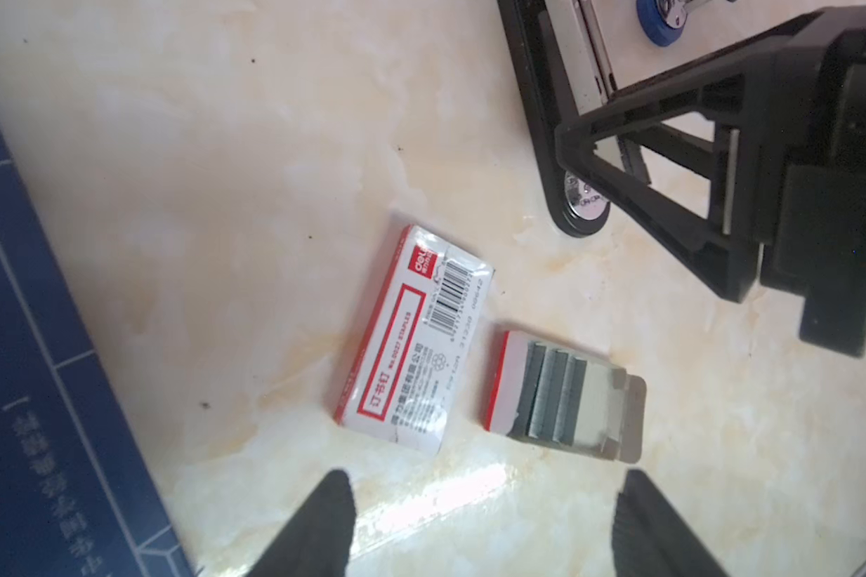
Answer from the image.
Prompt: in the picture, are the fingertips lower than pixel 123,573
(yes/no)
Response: no

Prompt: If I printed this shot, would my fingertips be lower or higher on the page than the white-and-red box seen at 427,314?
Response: lower

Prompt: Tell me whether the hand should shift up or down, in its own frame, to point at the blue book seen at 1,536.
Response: down

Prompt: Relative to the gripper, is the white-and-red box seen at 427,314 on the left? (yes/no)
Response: yes

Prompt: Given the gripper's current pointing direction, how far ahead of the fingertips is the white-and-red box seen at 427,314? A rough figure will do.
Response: ~0.08 metres

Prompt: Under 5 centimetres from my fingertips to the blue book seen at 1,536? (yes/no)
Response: no

